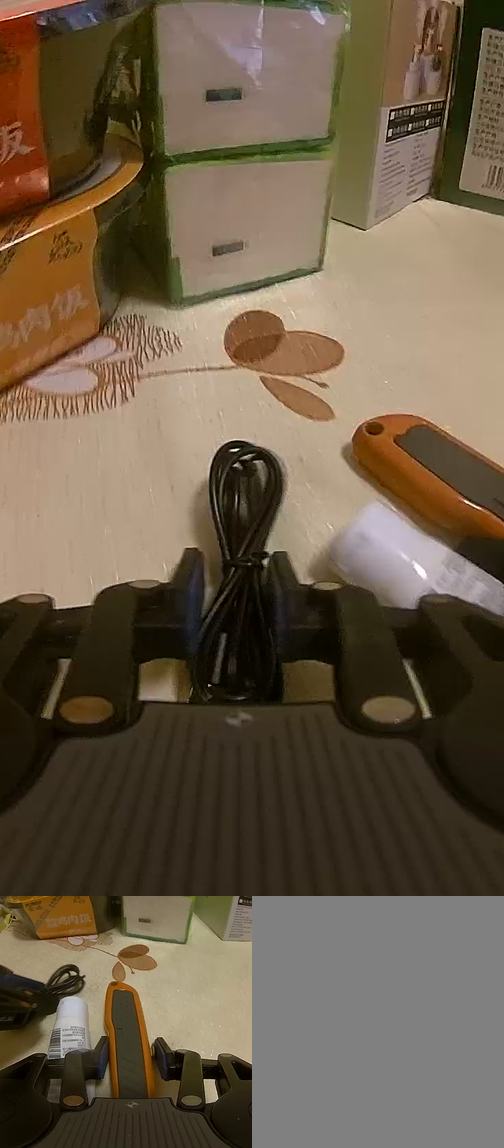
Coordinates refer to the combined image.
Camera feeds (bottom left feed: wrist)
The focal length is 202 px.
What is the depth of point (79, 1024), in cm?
15.1
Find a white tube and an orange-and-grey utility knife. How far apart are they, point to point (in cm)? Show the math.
White tube: at (71, 1026), depth ≈ 14.8 cm
Orange-and-grey utility knife: at (130, 1037), depth ≈ 13.3 cm
Gap in the image plane ≈ 4.6 cm
Depth gap = 14.8 - 13.3 = 1.5 cm
Straight-line distance = sqrt(gap in the image plane^2 + depth gap^2) = sqrt(4.6^2 + 1.5^2) = 4.8 cm
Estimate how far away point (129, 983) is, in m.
0.218
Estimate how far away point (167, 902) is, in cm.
24.5
